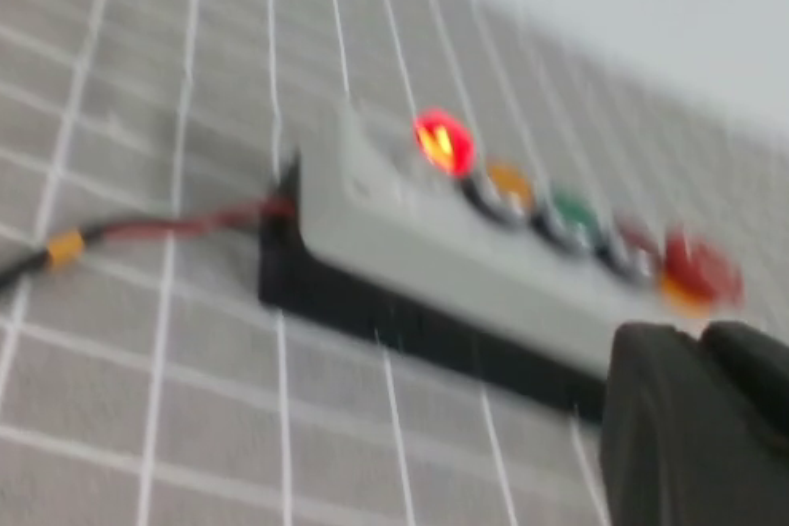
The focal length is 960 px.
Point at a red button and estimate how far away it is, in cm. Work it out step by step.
Location: (700, 266)
Opposite edges: (667, 247), (741, 294)
Size in pixels = √((741 − 667)² + (294 − 247)²) = 88 px
Physical size ≈ 3.7 cm
Depth = focal length × physical size ÷ size in pixels = 960 × 3.7 ÷ 88 = 40.4 cm
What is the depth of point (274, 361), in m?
0.352
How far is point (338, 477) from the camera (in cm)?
32.8
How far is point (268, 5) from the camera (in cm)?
56.1
